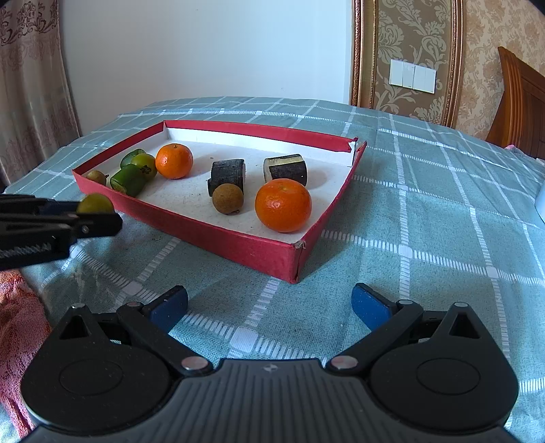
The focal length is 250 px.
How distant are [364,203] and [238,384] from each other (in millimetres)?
218

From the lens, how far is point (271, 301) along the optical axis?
0.512 feet

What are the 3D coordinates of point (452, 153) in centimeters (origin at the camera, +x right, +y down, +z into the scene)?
(32.2, -13.1, 35.1)

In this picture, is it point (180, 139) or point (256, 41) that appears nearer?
point (180, 139)

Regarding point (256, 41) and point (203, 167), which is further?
point (256, 41)

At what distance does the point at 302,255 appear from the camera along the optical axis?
16.0cm

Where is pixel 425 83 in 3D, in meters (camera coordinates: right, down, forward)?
(0.527, -0.485, 0.642)

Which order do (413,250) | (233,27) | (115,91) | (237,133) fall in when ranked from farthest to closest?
(115,91)
(233,27)
(237,133)
(413,250)

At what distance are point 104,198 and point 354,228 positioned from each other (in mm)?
209

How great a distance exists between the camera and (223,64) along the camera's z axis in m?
0.776

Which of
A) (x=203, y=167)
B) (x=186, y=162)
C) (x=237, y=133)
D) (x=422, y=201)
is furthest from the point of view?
(x=237, y=133)

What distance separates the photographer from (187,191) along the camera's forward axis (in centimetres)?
25.8

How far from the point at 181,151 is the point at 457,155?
1.433 feet

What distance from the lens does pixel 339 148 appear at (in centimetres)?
28.2

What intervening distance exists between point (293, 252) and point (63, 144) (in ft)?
4.312

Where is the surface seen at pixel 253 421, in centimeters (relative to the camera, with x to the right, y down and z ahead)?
(-0.3, 3.7, 3.8)

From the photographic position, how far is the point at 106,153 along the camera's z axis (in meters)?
0.302

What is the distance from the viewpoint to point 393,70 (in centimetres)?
64.0

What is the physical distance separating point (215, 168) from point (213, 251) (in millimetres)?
85

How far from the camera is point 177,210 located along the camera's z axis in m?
0.232

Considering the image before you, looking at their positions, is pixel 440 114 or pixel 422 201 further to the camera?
pixel 440 114

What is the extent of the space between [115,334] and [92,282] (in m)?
0.126

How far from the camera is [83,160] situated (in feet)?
1.232
